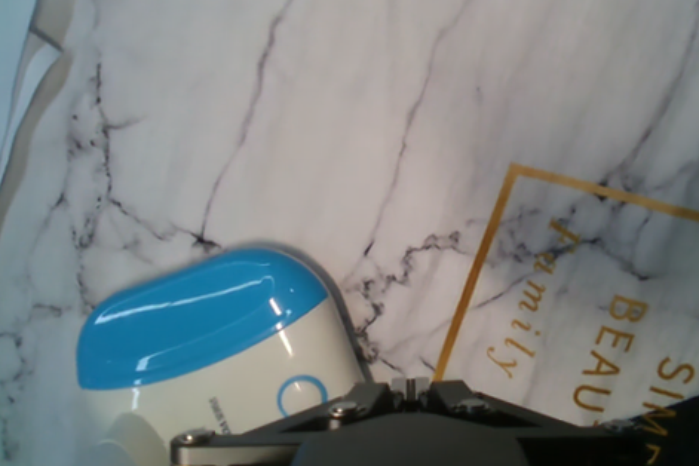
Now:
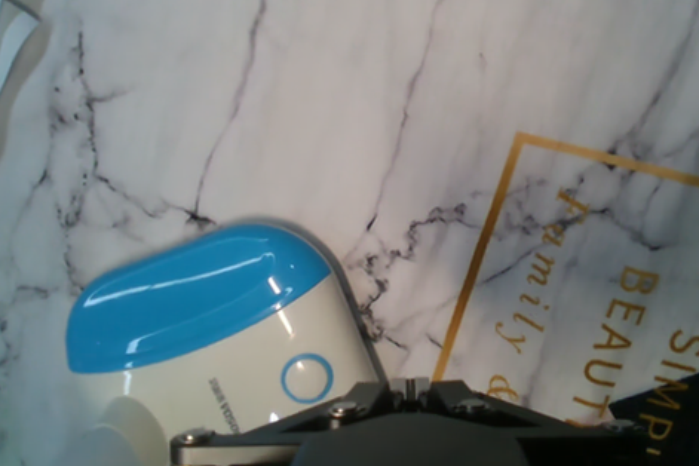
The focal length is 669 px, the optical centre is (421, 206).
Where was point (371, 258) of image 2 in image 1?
[368, 283]
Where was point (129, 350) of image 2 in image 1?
[139, 368]
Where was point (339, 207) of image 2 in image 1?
[339, 232]
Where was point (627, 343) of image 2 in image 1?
[615, 370]
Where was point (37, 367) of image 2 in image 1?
[50, 381]
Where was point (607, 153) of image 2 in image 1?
[598, 185]
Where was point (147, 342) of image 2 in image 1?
[156, 359]
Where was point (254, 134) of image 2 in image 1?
[259, 161]
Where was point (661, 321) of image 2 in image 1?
[649, 348]
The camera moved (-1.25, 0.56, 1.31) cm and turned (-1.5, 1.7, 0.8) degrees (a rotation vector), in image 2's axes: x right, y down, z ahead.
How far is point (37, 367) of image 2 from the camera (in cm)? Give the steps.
Match in image 1: (50, 381)
Lens distortion: small
Without the rotation = (50, 381) rotated by (1.5, -1.7, -0.8) degrees = (29, 371)
Parallax in x = 29 - 37 = -8 px, too small to triangulate
Estimated depth: about 39.6 cm
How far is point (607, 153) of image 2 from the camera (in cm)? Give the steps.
Match in image 1: (598, 185)
Lens distortion: small
Without the rotation = (598, 185) rotated by (1.5, -1.7, -0.8) degrees = (577, 165)
Parallax in x = 577 - 607 = -30 px
Pixels from centre = 577 - 421 = 156 px
Depth = (focal length * move right - pixels from centre * move ahead) / parallax = (669 * (-1.25) - 156 * 1.31) / (-30) = (-836.25 - 204.36) / (-30) = -1040.61 / (-30) = 34.7 cm
